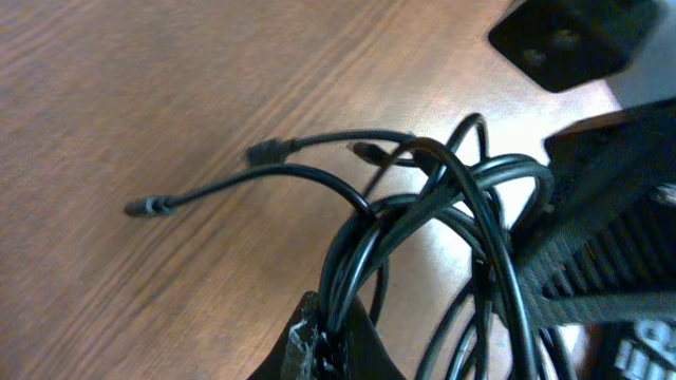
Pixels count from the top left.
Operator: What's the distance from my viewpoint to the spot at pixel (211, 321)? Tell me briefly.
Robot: In this image, the depth of the spot at pixel (211, 321) is roughly 0.223 m.
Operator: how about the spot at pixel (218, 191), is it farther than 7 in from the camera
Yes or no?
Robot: yes
